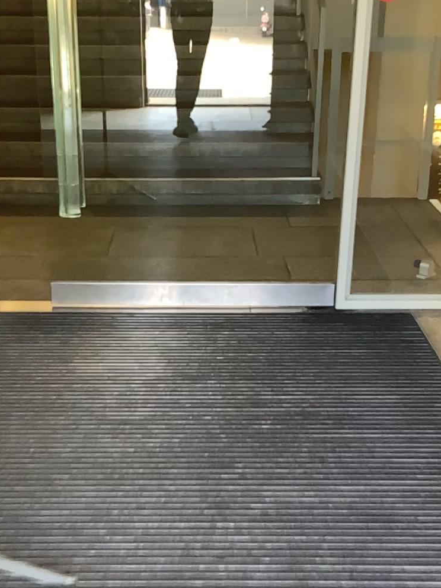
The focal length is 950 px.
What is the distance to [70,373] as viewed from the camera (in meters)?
3.46

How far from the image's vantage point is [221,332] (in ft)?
12.6

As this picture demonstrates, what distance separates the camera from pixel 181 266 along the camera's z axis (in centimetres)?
449

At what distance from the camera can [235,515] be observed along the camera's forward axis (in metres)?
2.58

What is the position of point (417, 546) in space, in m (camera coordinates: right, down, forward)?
(0.51, 0.65, 2.45)

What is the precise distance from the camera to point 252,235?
4.89m

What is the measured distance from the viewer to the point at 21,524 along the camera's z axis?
2.50 meters

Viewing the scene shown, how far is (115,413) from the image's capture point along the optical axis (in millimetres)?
3150

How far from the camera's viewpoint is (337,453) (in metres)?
2.91

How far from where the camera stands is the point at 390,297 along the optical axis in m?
4.18
